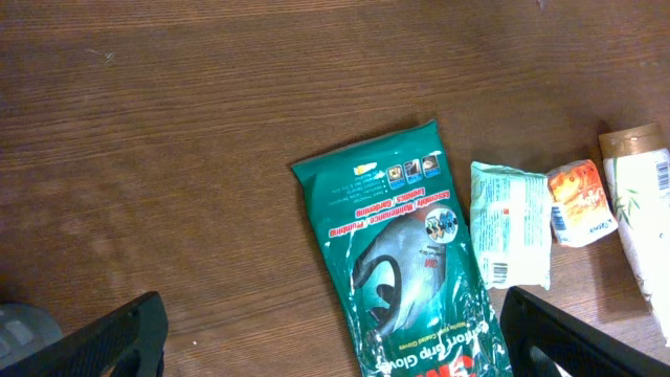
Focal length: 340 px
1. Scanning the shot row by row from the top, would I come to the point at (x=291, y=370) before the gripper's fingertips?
No.
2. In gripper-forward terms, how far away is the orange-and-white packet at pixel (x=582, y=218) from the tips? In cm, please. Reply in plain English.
The gripper's remaining advance to be level with the orange-and-white packet at pixel (x=582, y=218) is 21 centimeters.
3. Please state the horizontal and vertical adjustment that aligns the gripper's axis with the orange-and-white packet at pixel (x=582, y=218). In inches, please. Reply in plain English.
The in-plane displacement from the gripper axis to the orange-and-white packet at pixel (x=582, y=218) amounts to 9 inches to the right and 4 inches down.
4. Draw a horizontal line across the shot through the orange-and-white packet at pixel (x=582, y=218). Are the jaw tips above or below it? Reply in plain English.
In the shot, the jaw tips are below the orange-and-white packet at pixel (x=582, y=218).
